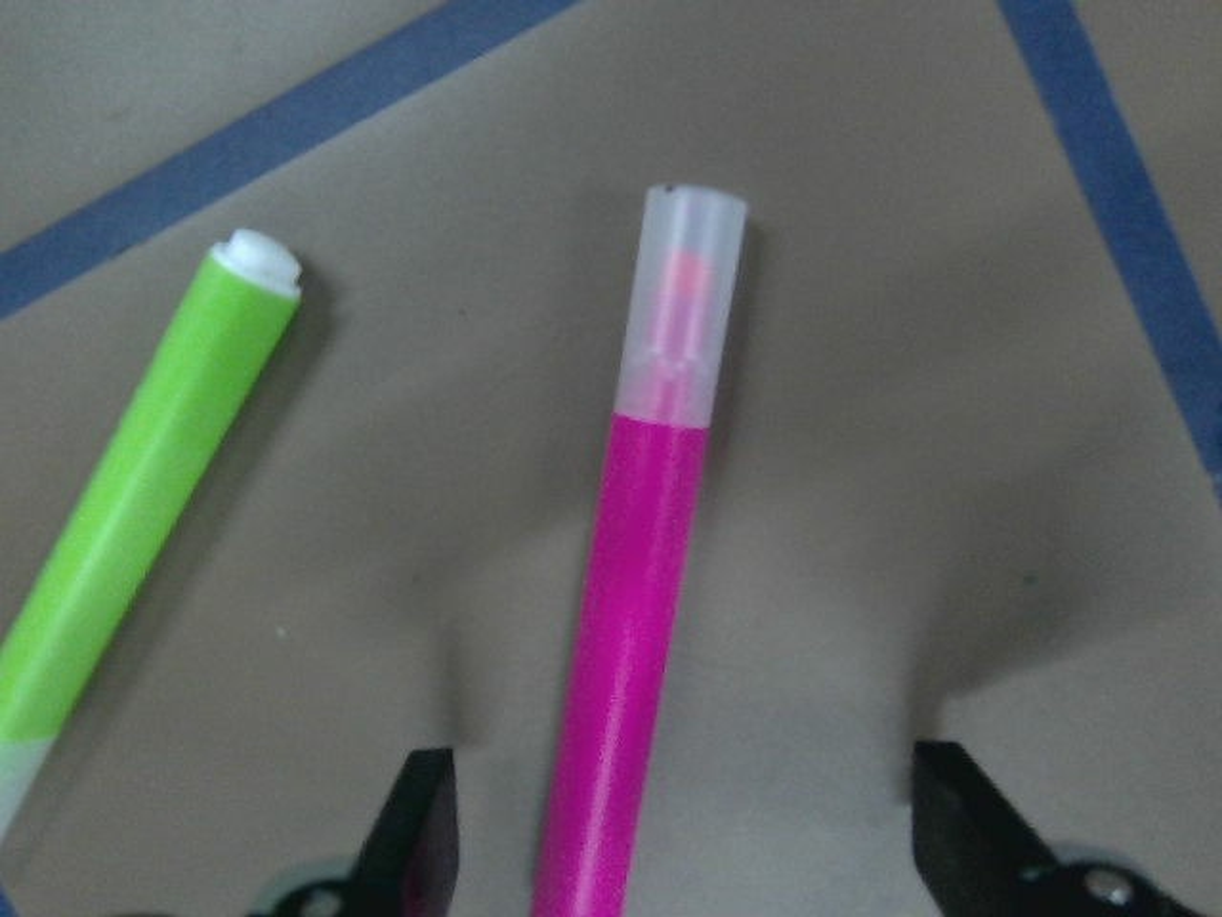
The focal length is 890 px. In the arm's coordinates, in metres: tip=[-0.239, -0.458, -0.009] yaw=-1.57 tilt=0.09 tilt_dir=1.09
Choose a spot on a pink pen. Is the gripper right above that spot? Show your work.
Pink pen: pixel (642, 631)
Where the gripper would land: (680, 778)
Error right in the picture: about -0.005 m
Error up in the picture: about 0.032 m
Picture right, in the arm's axes = (cos(yaw), sin(yaw)) = (cos(-1.57), sin(-1.57)) = (0.001, -1.000)
Picture up, in the arm's axes = (-sin(yaw), cos(yaw)) = (1.000, 0.001)
Move = error right * picture right + error up * picture up = -0.005 * (0.001, -1.000) + 0.032 * (1.000, 0.001) = (0.032, 0.005) m
New position = tip + move = (-0.239, -0.458) + (0.032, 0.005) = (-0.207, -0.453) m
Distance to move = sqrt(0.032^2 + 0.005^2) = 0.032 m
Lined up (within 0.02 m)? 0.032 >= 0.02, so no
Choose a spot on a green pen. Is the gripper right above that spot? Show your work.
Green pen: pixel (144, 497)
Where the gripper would land: (680, 778)
Error right in the picture: about -0.086 m
Error up in the picture: about 0.054 m
Picture right, in the arm's axes = (cos(yaw), sin(yaw)) = (cos(-1.57), sin(-1.57)) = (0.001, -1.000)
Picture up, in the arm's axes = (-sin(yaw), cos(yaw)) = (1.000, 0.001)
Move = error right * picture right + error up * picture up = -0.086 * (0.001, -1.000) + 0.054 * (1.000, 0.001) = (0.054, 0.086) m
New position = tip + move = (-0.239, -0.458) + (0.054, 0.086) = (-0.185, -0.372) m
Distance to move = sqrt(0.054^2 + 0.086^2) = 0.102 m
Lined up (within 0.02 m)? 0.102 >= 0.02, so no
